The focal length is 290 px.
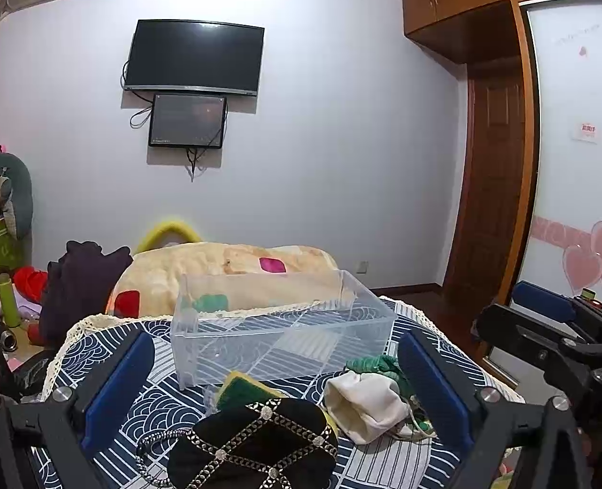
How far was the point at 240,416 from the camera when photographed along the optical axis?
0.557 feet

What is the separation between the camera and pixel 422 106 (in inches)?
74.98

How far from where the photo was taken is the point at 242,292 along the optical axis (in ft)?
1.419

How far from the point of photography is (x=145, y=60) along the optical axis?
1154mm

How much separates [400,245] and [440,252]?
0.519 m

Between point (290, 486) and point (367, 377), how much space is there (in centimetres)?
12.4

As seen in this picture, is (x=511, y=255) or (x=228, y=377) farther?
(x=511, y=255)

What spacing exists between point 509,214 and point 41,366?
2481mm

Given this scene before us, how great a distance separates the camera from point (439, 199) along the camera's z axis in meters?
2.195

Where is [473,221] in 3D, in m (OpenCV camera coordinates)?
(1.374, -0.185, 2.035)

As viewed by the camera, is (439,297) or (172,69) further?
(439,297)

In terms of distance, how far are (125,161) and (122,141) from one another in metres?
0.112

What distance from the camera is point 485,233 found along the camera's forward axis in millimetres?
1916

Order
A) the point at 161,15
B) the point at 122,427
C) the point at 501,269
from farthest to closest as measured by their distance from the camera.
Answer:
the point at 501,269 → the point at 161,15 → the point at 122,427

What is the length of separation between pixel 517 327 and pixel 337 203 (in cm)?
179.3

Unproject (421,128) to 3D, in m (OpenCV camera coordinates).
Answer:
(0.911, -0.860, 1.947)

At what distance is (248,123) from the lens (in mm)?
1520

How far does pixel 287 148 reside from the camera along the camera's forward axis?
1.643 metres

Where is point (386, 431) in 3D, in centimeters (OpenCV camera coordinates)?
(8.6, 17.8, 23.1)

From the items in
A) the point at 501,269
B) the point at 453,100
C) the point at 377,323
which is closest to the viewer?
the point at 377,323

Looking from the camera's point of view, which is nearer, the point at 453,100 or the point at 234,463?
the point at 234,463

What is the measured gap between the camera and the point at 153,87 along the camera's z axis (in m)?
1.217

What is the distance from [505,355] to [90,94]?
8.468 feet
